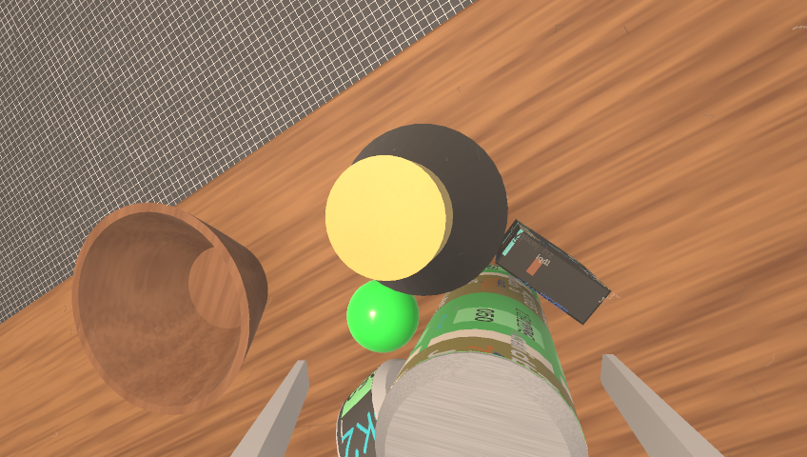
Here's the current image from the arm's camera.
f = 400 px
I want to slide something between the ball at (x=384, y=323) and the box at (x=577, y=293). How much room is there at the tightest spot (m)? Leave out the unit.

0.052

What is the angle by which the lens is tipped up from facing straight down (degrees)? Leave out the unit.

15

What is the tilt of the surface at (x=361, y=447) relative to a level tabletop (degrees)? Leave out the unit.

41

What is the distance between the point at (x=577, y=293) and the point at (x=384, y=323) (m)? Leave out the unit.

0.093

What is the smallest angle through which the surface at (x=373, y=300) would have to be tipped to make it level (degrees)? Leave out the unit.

39

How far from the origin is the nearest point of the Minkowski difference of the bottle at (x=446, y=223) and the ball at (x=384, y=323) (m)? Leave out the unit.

0.022

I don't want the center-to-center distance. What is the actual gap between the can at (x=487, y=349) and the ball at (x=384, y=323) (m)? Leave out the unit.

0.011

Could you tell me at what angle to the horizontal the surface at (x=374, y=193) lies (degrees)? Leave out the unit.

0

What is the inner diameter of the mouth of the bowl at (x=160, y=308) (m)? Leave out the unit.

0.105

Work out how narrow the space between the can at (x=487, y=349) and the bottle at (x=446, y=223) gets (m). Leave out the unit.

0.008

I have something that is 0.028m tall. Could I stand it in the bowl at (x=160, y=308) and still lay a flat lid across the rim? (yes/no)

yes

